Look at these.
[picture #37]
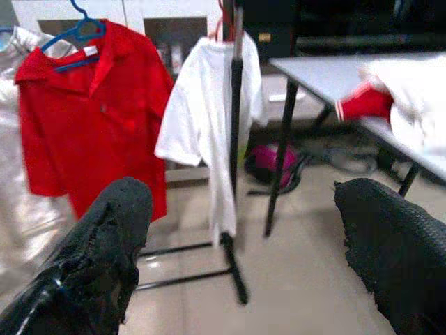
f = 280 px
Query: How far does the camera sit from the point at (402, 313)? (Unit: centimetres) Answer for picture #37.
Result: 7.1
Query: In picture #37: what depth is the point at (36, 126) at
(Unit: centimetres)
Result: 58.6
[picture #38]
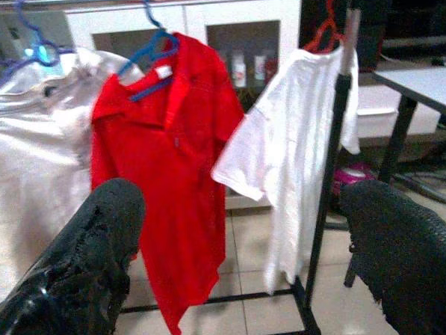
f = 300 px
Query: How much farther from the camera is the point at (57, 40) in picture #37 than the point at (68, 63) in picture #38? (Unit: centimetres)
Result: 7.9
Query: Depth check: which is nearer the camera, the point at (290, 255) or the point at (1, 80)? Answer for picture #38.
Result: point at (1, 80)
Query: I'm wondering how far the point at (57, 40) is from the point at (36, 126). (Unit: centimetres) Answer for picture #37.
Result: 18.7
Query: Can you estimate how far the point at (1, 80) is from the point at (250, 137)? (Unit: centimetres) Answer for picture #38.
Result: 43.0
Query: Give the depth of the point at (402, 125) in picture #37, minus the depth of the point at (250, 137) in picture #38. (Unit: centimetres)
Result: -16.4
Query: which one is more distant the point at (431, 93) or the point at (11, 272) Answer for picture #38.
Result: point at (431, 93)
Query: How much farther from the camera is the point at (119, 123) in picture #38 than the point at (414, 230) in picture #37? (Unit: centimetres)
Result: 40.3
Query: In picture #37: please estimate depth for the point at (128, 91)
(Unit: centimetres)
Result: 73.0
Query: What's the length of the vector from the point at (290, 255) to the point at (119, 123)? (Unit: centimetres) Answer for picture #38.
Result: 58.1
